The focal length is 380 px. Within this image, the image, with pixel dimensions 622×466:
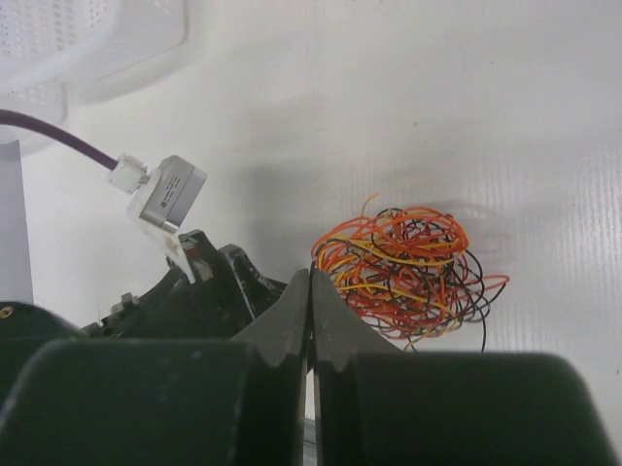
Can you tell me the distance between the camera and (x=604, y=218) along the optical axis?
23.5 cm

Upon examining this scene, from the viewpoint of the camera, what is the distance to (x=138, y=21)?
1.120 feet

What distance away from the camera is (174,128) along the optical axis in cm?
43.5

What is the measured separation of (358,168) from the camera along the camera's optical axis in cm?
31.9

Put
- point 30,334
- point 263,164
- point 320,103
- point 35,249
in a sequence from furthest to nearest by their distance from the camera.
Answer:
point 35,249 → point 263,164 → point 320,103 → point 30,334

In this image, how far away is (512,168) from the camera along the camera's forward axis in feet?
0.85

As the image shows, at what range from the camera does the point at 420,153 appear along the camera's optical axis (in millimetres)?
291

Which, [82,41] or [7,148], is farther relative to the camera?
[7,148]

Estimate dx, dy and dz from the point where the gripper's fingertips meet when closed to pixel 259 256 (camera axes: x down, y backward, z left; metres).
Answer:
(0.003, -0.228, 0.055)

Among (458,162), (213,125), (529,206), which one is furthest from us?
(213,125)

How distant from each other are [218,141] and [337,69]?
149 millimetres

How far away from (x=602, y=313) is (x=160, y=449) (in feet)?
0.95

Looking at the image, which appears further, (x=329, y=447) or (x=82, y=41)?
(x=82, y=41)

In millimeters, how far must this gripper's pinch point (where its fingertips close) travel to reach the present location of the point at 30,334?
117

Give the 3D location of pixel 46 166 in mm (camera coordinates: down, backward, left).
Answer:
(-108, -588, 425)

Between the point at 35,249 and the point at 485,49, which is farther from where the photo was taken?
the point at 35,249

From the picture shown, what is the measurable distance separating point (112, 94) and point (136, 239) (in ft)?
0.64

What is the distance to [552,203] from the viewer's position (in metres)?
0.25

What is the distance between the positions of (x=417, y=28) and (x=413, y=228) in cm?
15.6

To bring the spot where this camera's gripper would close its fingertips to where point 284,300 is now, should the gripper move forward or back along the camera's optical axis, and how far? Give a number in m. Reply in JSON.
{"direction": "back", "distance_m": 0.042}

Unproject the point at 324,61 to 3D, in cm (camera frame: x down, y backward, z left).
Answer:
(-15.4, -33.5, -0.8)

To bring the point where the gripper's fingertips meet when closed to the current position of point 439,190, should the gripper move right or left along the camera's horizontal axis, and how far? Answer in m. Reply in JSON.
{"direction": "right", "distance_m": 0.095}

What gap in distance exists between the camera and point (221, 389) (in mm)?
32

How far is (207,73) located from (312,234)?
21.7 centimetres

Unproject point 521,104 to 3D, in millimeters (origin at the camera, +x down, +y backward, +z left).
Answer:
(-89, -256, -140)

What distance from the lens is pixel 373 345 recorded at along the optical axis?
7.7 centimetres

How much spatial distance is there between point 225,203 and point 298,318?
1.058 ft
